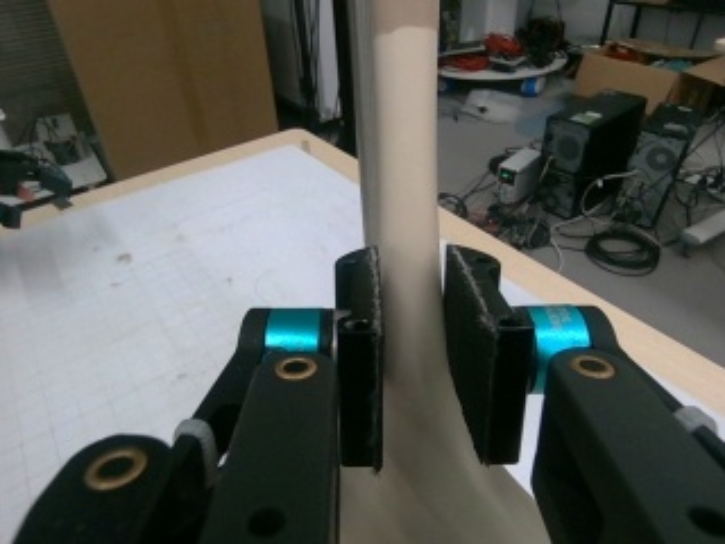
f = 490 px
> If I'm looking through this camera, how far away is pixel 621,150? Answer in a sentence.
The camera is separated from pixel 621,150 by 177 centimeters.
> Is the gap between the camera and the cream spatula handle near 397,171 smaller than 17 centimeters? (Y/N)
Y
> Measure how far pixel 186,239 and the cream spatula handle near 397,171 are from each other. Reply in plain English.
Straight-line distance, pixel 186,239 to the cream spatula handle near 397,171: 59 centimeters.
